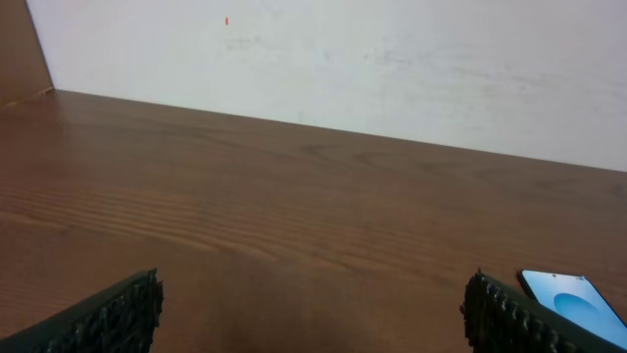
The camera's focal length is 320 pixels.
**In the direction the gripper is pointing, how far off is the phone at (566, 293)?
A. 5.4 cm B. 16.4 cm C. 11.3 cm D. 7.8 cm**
B

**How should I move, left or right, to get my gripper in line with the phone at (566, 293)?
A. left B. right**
B

